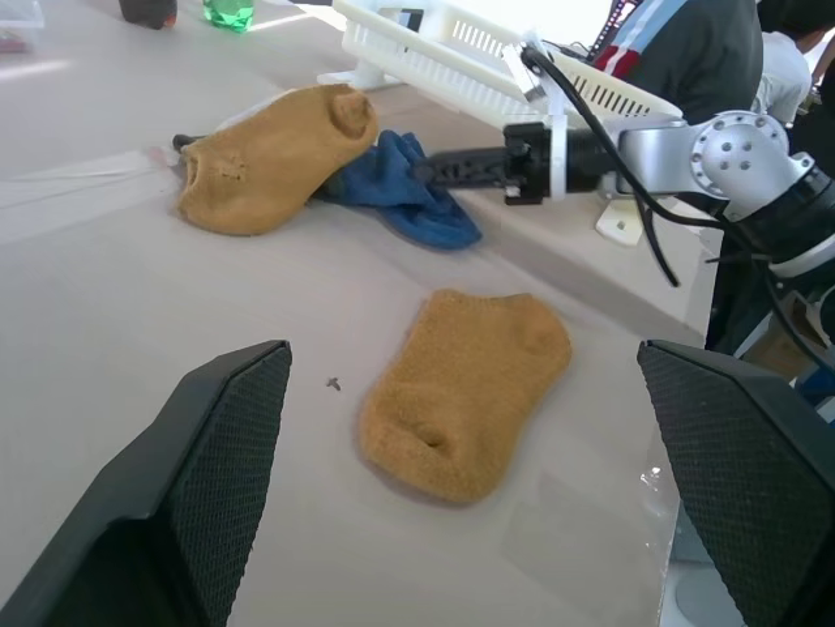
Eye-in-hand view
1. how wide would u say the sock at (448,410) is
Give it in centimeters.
7.4 centimeters.
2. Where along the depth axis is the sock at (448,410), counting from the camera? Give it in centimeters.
24.6 centimeters.
